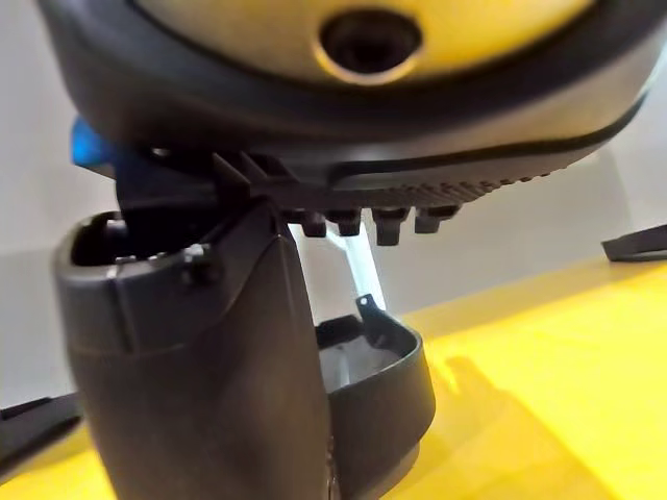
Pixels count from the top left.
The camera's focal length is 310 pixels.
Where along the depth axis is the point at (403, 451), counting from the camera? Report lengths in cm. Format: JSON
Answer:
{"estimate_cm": 10.6}
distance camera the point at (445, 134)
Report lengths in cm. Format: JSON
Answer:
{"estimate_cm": 5.5}
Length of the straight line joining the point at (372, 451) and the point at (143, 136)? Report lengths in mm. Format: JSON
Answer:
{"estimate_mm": 102}
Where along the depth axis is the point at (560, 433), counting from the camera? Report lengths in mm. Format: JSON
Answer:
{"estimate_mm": 141}
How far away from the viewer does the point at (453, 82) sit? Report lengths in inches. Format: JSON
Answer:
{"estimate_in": 2.0}
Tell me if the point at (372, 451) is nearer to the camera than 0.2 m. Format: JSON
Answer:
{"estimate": true}
